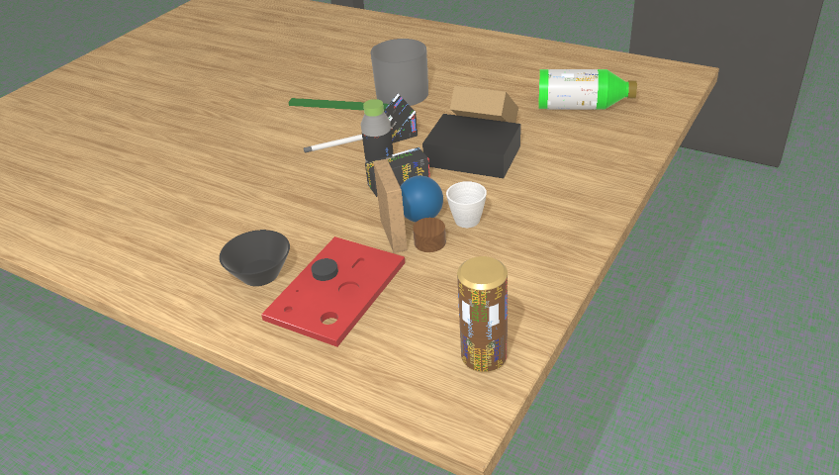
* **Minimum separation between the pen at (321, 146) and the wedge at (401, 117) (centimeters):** 0.7
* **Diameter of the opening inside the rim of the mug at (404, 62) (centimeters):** 9.5
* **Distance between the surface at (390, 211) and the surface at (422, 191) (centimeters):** 7.4
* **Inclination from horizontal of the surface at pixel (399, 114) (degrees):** 42
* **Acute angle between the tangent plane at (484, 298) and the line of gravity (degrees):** 0
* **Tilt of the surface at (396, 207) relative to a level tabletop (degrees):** 90
